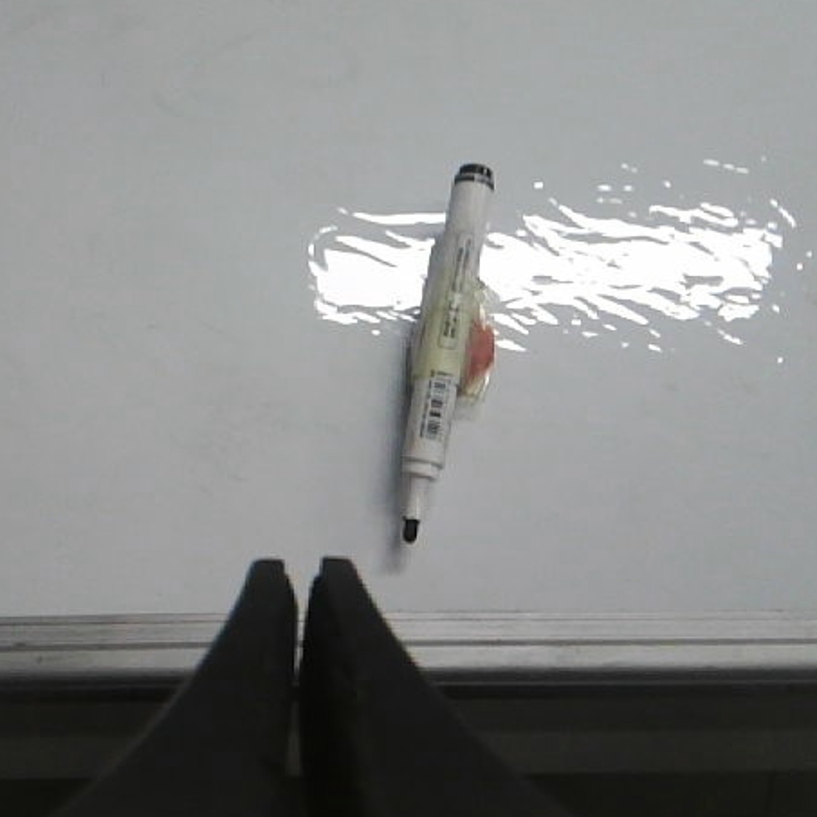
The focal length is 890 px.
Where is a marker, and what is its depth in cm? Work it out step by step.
Pixel: (453, 269)
Opposite edges: (405, 539), (472, 165)
Span in pixels = √((472 − 405)² + (539 − 165)²) = 380 px
Real span ≈ 13.7 cm
Depth = focal length × real span / span in pixels = 890 × 13.7 / 380 = 32.1 cm
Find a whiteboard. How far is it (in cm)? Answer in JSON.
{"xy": [76, 238], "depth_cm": 34.0}
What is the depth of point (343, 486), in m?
0.31
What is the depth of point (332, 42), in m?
0.38
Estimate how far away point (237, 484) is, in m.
0.31
